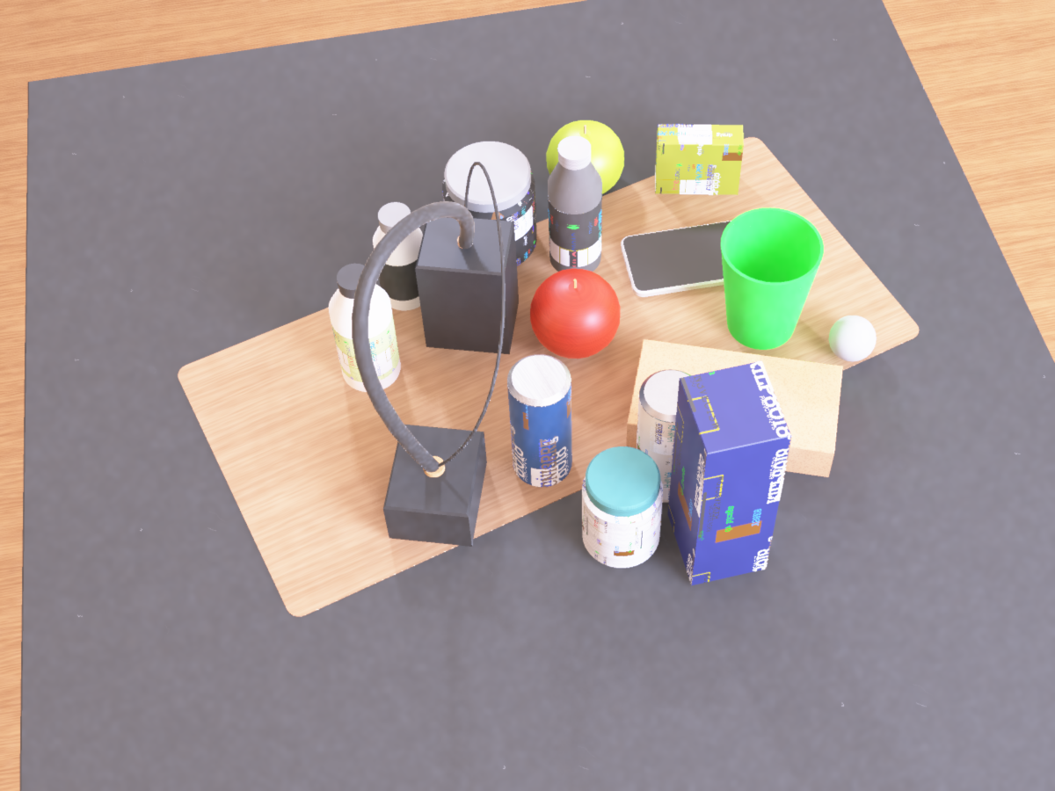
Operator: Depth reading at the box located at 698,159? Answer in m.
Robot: 1.52 m.
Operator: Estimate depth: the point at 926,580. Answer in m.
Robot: 1.30 m.
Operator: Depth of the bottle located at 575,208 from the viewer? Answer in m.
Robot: 1.43 m.
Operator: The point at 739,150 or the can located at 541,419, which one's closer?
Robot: The can located at 541,419.
